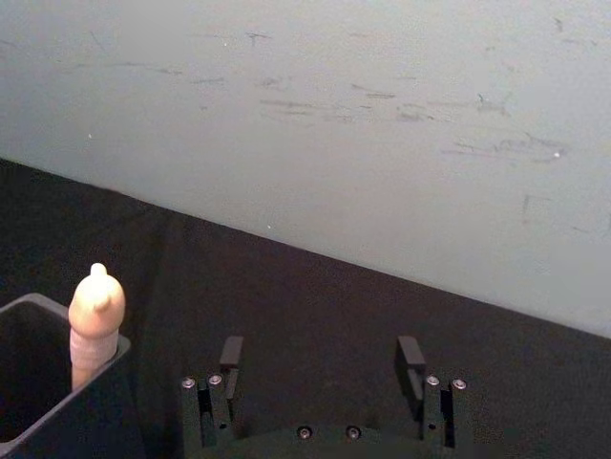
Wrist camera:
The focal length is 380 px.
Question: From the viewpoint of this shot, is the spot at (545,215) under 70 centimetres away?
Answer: yes

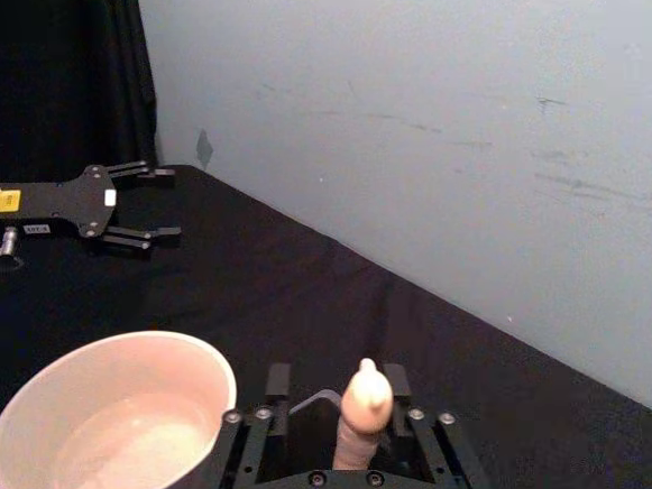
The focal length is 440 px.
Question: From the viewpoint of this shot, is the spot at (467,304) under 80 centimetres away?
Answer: yes

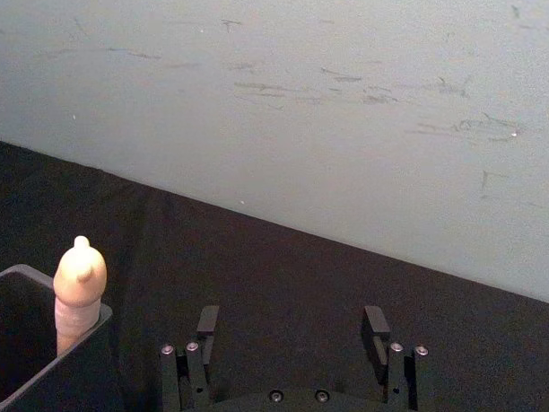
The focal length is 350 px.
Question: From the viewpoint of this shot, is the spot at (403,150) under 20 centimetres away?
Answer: no

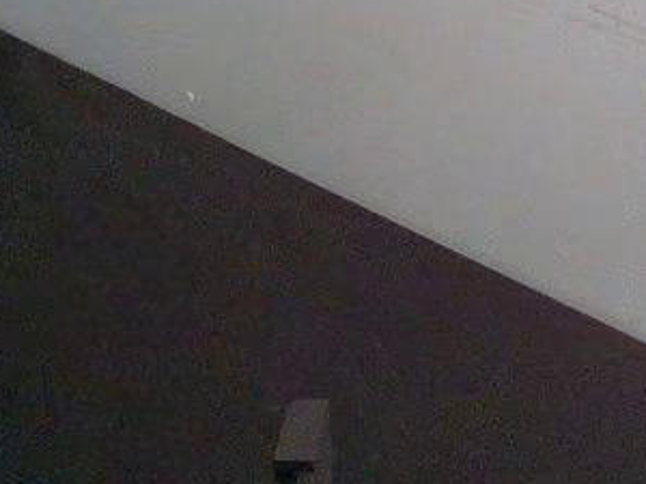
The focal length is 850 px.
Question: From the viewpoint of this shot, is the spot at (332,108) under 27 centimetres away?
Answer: no

